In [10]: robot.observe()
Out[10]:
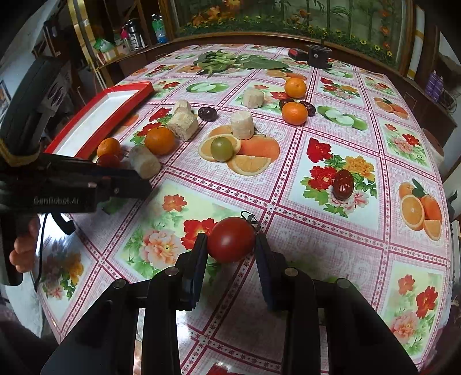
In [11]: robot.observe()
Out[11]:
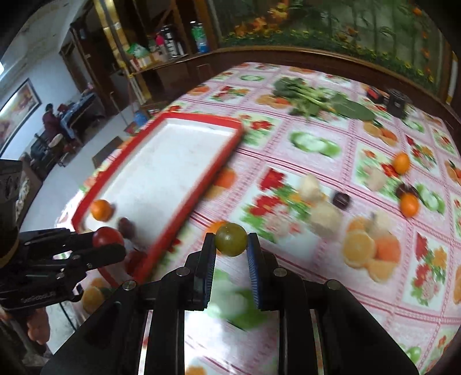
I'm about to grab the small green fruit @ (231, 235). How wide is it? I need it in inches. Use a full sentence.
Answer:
The true width of the small green fruit @ (231, 235) is 0.8 in.
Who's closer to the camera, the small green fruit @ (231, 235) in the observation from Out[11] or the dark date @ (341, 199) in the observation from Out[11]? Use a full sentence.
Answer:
Of the small green fruit @ (231, 235) in the observation from Out[11] and the dark date @ (341, 199) in the observation from Out[11], the one in front from the camera's view is the small green fruit.
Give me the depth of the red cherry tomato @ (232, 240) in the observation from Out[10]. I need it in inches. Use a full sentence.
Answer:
The photo places the red cherry tomato @ (232, 240) in the observation from Out[10] at a depth of 4.1 in.
